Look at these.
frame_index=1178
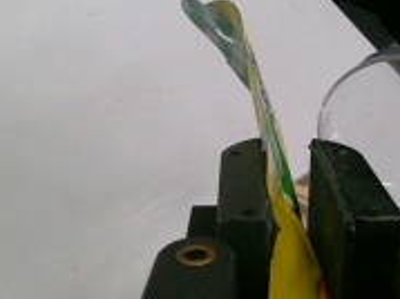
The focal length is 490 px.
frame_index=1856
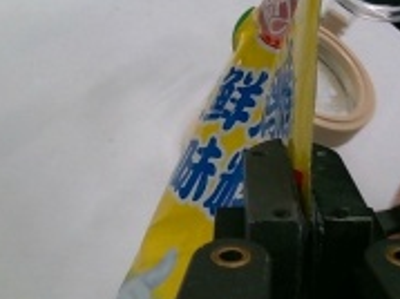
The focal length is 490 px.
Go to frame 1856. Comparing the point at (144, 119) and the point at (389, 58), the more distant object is the point at (389, 58).
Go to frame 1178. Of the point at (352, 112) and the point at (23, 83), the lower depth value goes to the point at (352, 112).
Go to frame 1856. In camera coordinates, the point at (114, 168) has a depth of 11.1 inches.
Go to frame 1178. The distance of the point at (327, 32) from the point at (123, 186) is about 9.8 inches.
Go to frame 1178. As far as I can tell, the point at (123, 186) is 12.0 inches from the camera.
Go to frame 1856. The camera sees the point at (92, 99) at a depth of 12.0 inches.
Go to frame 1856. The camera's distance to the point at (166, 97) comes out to 12.9 inches.
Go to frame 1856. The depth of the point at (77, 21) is 13.2 inches.
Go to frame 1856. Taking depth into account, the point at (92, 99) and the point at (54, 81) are 0.9 inches apart.
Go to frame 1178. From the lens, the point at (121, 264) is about 11.2 inches away.
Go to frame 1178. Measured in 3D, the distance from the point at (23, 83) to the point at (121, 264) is 5.0 inches.
